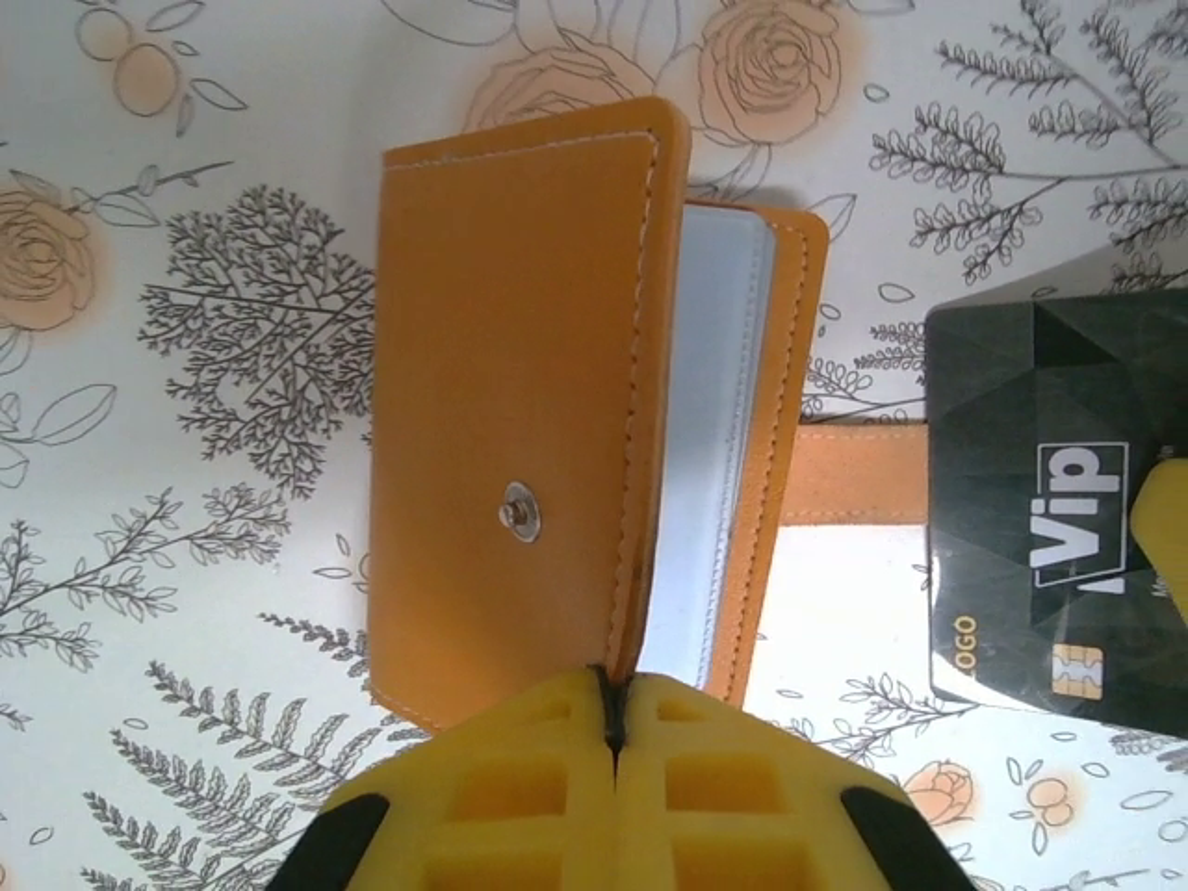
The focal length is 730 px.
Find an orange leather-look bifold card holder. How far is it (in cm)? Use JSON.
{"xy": [591, 338], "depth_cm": 8.9}
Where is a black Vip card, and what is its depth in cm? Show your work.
Location: (1058, 394)
Endpoints: (1057, 297), (1057, 711)
Size in pixels = 711 − 297 = 414 px
Physical size ≈ 8.5 cm
Distance = focal length × physical size ÷ size in pixels = 730 × 8.5 ÷ 414 = 15.0 cm
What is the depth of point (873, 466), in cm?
14.8
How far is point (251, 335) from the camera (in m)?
0.142
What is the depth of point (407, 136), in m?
0.135
